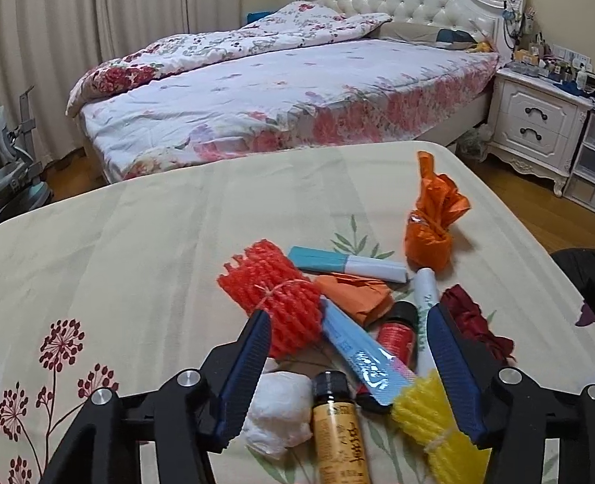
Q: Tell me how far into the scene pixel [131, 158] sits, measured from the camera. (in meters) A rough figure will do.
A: 0.52 m
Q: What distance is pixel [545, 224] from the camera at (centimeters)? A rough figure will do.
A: 112 cm
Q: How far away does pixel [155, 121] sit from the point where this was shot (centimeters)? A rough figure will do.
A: 60 cm
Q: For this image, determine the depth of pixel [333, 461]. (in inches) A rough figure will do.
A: 5 in
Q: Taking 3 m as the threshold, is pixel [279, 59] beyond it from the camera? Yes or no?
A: no
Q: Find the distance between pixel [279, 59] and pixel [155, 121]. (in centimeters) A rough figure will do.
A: 67 cm
